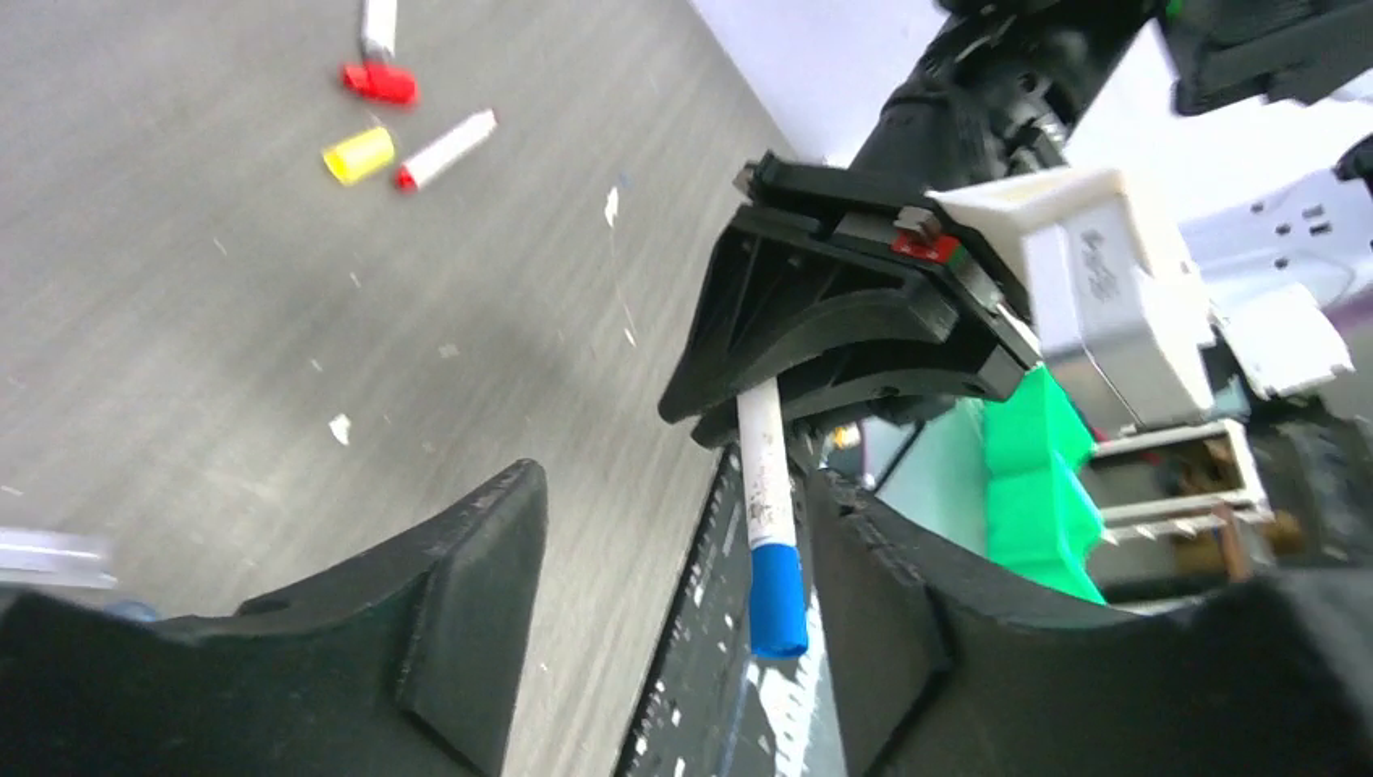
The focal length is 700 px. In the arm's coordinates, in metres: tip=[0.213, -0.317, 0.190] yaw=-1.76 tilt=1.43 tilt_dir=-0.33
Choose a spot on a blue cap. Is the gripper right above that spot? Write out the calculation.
Blue cap: at (779, 635)
Where the gripper would land: (340, 600)
Offset right in the picture ≈ 0.068 m
Offset up in the picture ≈ -0.022 m
Picture right, in the arm's axes = (cos(yaw), sin(yaw)) = (cos(-1.76), sin(-1.76)) = (-0.188, -0.982)
Picture up, in the arm's axes = (-sin(yaw), cos(yaw)) = (0.982, -0.188)
Move = offset right × picture right + offset up × picture up = 0.068 × (-0.188, -0.982) + (-0.022) × (0.982, -0.188) = (-0.034, -0.063) m
Target = tip + move = (0.213, -0.317) + (-0.034, -0.063) = (0.179, -0.380) m
Distance to move = √((-0.034)² + (-0.063)²) = 0.072 m
Lined up (within 0.02 m)? 0.072 ≥ 0.02, so no
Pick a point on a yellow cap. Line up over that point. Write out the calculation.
Yellow cap: at (355, 157)
Where the gripper would land: (340, 600)
Offset right in the picture ≈ -0.044 m (as if seen from straight overhead; perspective puts the point's pixel right of the landing spot)
Offset up in the picture ≈ 0.185 m
Picture right, in the arm's axes = (cos(yaw), sin(yaw)) = (cos(-1.76), sin(-1.76)) = (-0.188, -0.982)
Picture up, in the arm's axes = (-sin(yaw), cos(yaw)) = (0.982, -0.188)
Move = offset right × picture right + offset up × picture up = -0.044 × (-0.188, -0.982) + 0.185 × (0.982, -0.188) = (0.190, 0.008) m
Target = tip + move = (0.213, -0.317) + (0.190, 0.008) = (0.403, -0.309) m
Distance to move = √(0.190² + 0.008²) = 0.190 m
Already lined up (within 0.02 m)? 0.190 ≥ 0.02, so no
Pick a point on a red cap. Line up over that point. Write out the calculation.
Red cap: at (384, 84)
Where the gripper would land: (340, 600)
Offset right in the picture ≈ -0.043 m (as if seen from straight overhead; perspective puts the point's pixel right of the landing spot)
Offset up in the picture ≈ 0.229 m
Picture right, in the arm's axes = (cos(yaw), sin(yaw)) = (cos(-1.76), sin(-1.76)) = (-0.188, -0.982)
Picture up, in the arm's axes = (-sin(yaw), cos(yaw)) = (0.982, -0.188)
Move = offset right × picture right + offset up × picture up = -0.043 × (-0.188, -0.982) + 0.229 × (0.982, -0.188) = (0.233, -0.001) m
Target = tip + move = (0.213, -0.317) + (0.233, -0.001) = (0.446, -0.318) m
Distance to move = √(0.233² + (-0.001)²) = 0.233 m
Already lined up (within 0.02 m)? 0.233 ≥ 0.02, so no
